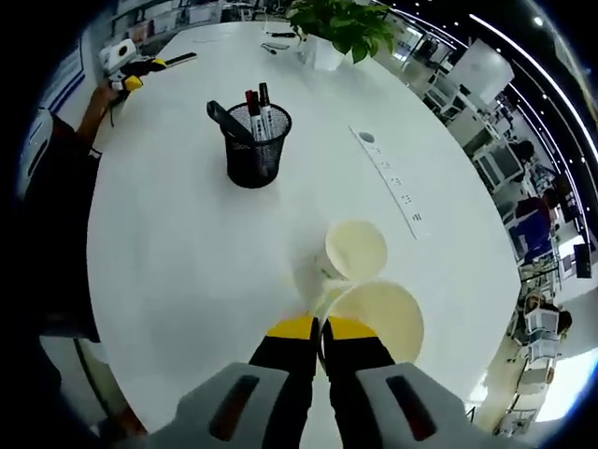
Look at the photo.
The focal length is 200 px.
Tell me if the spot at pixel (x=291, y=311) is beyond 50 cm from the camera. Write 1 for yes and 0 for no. 0
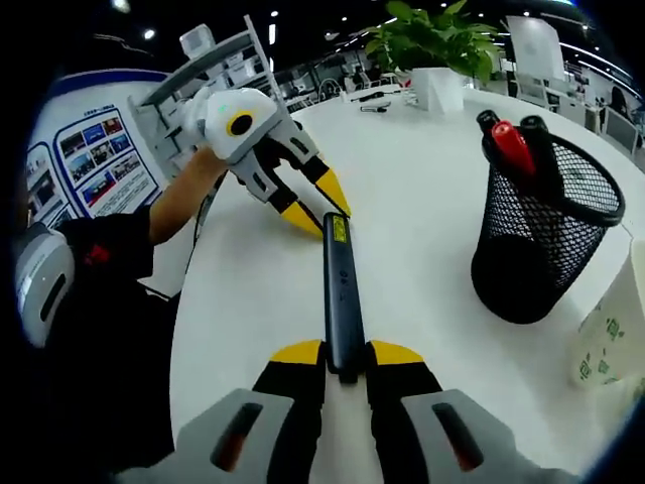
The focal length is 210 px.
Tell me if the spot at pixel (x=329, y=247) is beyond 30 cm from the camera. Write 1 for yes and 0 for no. 0
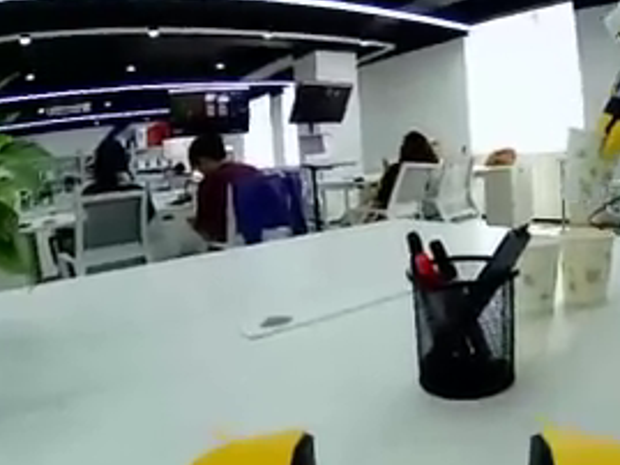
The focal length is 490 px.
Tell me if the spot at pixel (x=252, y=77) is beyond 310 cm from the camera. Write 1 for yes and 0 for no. 1
